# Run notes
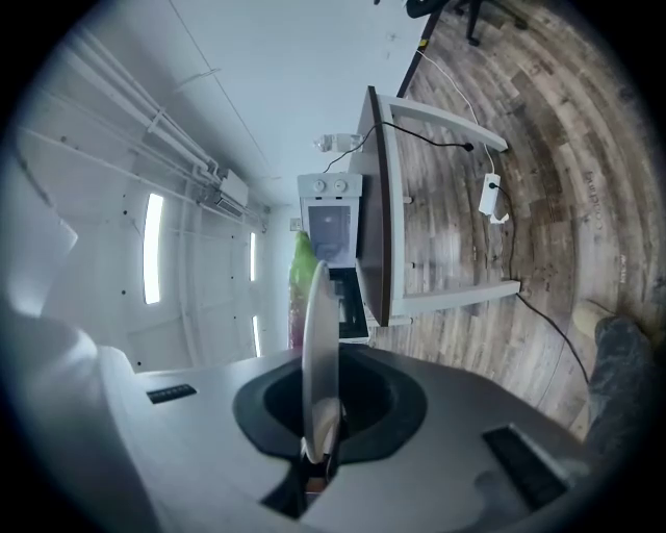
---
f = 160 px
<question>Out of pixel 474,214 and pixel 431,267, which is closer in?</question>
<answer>pixel 474,214</answer>
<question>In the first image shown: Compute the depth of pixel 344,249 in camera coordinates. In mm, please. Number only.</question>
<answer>733</answer>
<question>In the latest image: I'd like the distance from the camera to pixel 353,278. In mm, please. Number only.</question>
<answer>704</answer>
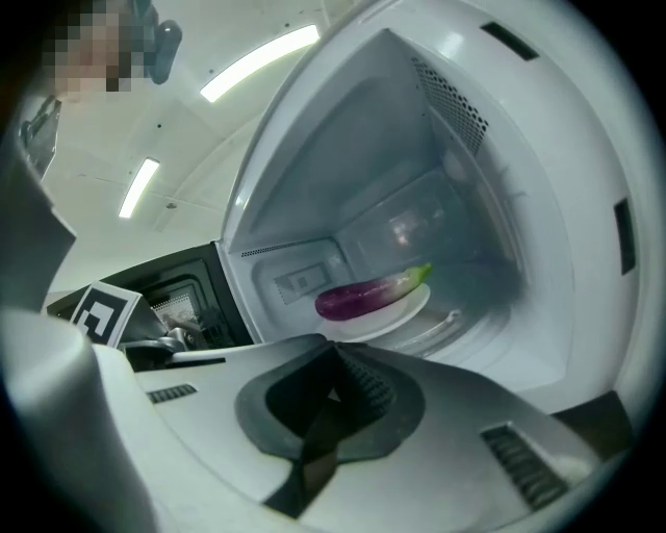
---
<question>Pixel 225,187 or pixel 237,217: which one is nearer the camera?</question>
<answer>pixel 237,217</answer>
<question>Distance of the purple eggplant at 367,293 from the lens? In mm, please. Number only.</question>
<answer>183</answer>
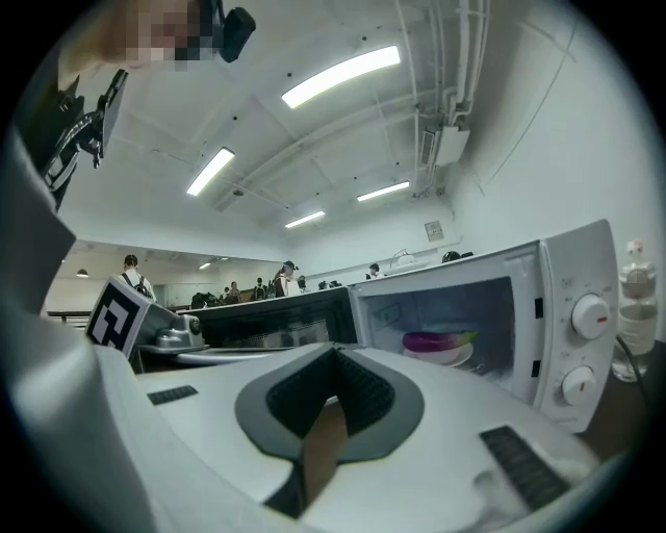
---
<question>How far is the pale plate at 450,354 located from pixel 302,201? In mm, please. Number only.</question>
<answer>4424</answer>
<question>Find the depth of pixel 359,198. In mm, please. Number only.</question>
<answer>3377</answer>
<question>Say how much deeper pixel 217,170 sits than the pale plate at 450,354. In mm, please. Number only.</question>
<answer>1501</answer>
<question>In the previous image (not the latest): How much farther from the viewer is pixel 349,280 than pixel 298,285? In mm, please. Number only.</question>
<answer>77</answer>
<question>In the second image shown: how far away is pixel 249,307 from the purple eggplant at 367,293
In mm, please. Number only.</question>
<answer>166</answer>
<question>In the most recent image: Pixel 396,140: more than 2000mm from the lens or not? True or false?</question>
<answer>true</answer>
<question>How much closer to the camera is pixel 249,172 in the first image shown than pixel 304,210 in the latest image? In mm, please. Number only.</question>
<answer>1649</answer>
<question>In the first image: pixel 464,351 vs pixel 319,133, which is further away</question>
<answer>pixel 319,133</answer>
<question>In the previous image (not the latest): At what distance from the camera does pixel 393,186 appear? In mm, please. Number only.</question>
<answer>258</answer>
